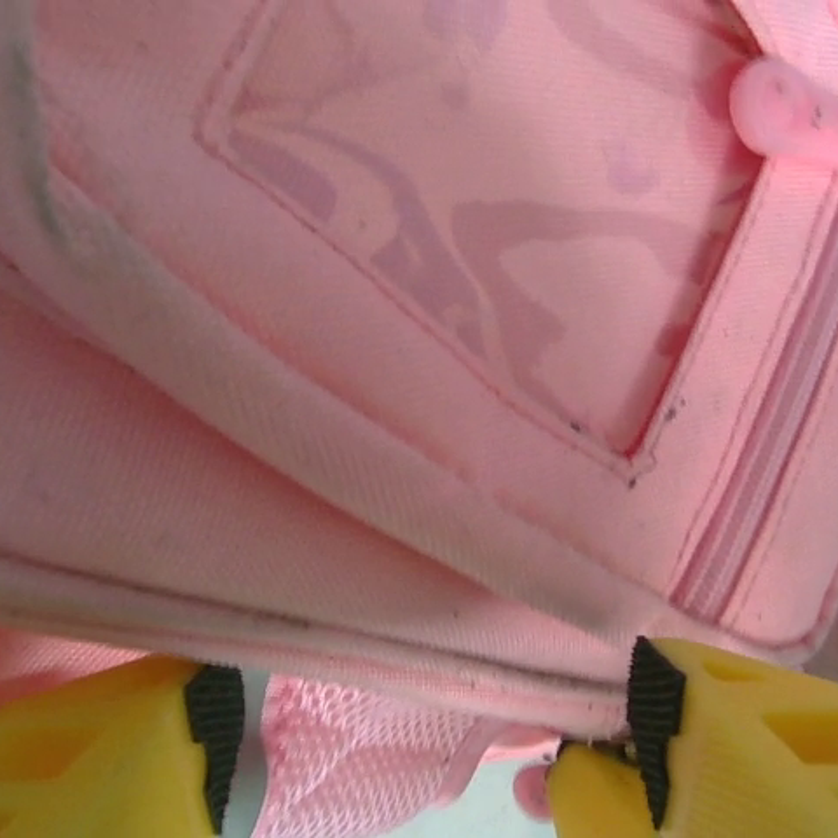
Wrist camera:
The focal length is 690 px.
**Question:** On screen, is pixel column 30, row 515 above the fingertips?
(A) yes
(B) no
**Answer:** A

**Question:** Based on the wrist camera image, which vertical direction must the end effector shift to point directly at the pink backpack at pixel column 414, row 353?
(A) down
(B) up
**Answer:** B

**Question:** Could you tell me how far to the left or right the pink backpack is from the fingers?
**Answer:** left 0.3 cm

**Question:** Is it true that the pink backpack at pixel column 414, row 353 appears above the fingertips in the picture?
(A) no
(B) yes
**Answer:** B

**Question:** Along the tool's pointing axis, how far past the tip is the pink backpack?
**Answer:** 1.6 cm

